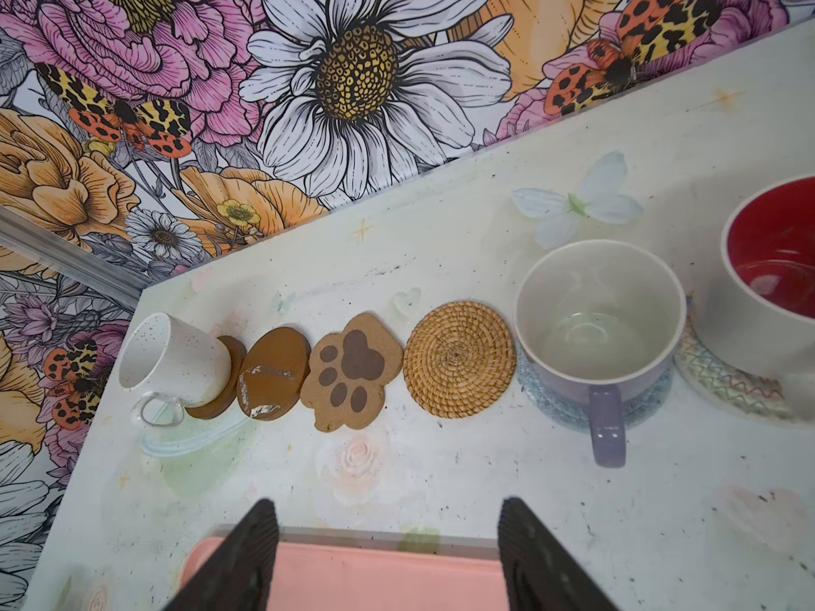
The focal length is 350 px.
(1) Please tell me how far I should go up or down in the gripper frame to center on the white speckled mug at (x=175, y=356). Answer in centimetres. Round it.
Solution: 12 centimetres down
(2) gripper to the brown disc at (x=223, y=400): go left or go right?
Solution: left
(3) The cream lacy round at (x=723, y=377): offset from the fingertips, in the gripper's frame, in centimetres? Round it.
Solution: 22 centimetres to the right; 5 centimetres down; 12 centimetres forward
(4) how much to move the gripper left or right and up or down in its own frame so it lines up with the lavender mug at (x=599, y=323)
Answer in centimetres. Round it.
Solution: 17 centimetres to the right; 4 centimetres down
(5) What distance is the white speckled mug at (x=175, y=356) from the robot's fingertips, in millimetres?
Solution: 369 millimetres
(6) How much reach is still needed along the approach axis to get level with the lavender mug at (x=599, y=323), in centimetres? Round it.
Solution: 18 centimetres
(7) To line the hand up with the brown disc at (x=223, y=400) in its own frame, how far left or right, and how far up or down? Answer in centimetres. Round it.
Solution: 20 centimetres to the left; 20 centimetres down
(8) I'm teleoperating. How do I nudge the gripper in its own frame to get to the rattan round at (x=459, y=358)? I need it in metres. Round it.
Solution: 0.07 metres to the right; 0.09 metres down; 0.21 metres forward
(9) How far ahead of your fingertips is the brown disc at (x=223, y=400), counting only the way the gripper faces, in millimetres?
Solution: 292 millimetres
